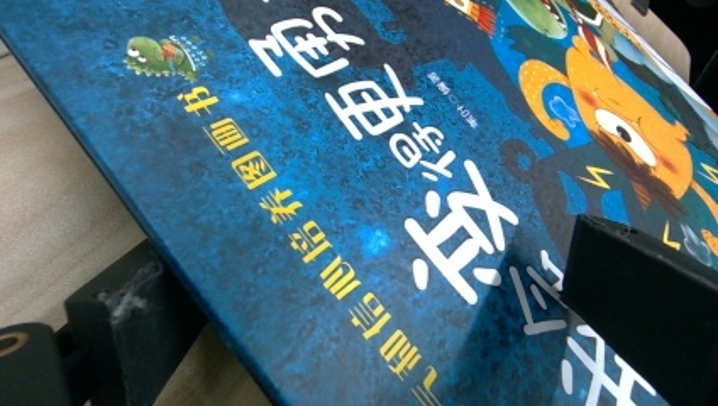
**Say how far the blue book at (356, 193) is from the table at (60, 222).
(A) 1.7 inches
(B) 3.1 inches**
(B)

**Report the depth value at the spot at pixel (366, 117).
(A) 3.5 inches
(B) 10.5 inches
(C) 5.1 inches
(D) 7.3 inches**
(A)

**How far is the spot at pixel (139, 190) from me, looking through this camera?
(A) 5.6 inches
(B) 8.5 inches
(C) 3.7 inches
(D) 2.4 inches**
(D)

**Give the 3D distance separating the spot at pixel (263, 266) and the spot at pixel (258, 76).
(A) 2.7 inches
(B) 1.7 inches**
(B)

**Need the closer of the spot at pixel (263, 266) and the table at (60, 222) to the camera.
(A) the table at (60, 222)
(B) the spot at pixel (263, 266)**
(B)

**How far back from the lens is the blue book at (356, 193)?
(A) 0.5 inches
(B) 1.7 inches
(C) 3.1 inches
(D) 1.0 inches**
(C)

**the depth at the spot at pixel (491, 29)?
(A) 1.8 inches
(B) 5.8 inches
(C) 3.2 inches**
(B)

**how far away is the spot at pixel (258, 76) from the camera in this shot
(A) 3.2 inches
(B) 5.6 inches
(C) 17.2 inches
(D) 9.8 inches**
(A)

